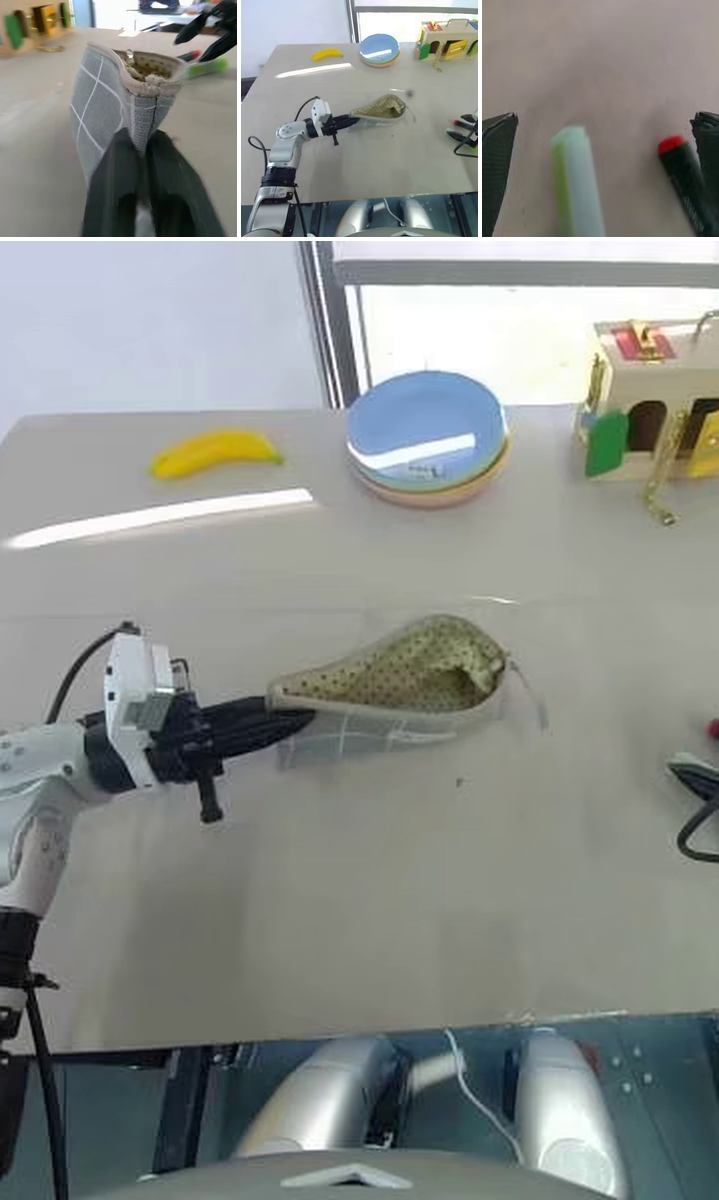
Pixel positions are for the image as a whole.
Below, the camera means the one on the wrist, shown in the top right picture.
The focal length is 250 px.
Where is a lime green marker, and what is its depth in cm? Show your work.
Position in the image: (579, 186)
Opposite edges: (555, 193), (596, 186)
Apparent size = √((596 − 555)² + (193 − 186)²) = 42 px
True size ≈ 2.1 cm
Distance from the camera = focal length × true size ÷ apparent size = 250 × 2.1 ÷ 42 = 12.5 cm
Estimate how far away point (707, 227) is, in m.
0.118
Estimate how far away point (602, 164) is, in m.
0.135
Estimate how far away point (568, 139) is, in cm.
13.7
